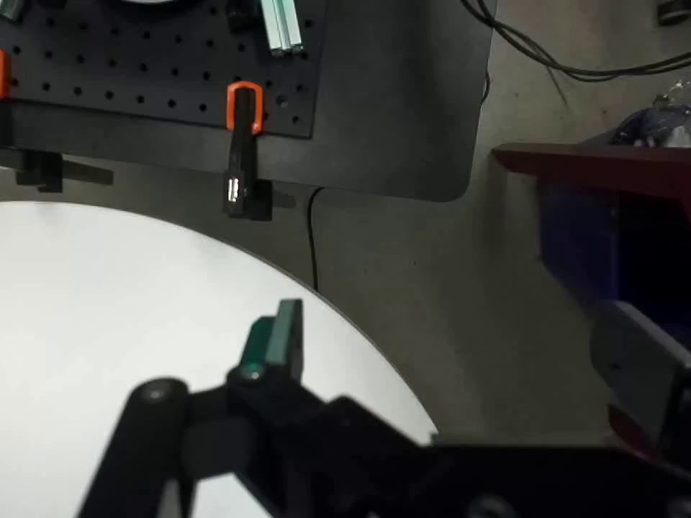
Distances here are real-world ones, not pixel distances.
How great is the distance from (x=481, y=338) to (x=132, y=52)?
1006mm

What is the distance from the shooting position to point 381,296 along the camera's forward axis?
1.238 meters

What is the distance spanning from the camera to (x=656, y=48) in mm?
1153

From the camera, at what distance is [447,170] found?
494 millimetres

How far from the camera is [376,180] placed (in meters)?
0.493

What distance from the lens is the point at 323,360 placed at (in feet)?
1.689

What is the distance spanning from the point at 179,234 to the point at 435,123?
0.863 feet

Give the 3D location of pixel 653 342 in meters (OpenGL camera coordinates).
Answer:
(0.077, -0.021, -0.132)

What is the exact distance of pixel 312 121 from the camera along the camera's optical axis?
0.479 metres

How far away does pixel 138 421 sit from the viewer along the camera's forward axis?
9.8 centimetres

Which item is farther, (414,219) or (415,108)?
(414,219)

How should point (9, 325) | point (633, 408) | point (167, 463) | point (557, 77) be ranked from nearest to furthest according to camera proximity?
point (167, 463)
point (633, 408)
point (9, 325)
point (557, 77)

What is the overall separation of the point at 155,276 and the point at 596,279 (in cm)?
79.0

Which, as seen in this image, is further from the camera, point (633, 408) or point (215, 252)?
point (215, 252)

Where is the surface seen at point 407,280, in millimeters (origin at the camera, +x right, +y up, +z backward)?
(146, -50, -1234)

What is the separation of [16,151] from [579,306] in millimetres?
1161

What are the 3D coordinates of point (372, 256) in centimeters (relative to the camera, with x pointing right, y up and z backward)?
(6.3, 0.6, -122.7)

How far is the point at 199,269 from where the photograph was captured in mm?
509

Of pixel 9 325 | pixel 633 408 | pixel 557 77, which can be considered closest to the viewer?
pixel 633 408

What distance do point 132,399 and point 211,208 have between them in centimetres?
115.1

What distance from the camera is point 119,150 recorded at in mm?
488

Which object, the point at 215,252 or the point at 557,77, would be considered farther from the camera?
the point at 557,77

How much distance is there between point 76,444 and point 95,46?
1.242 feet
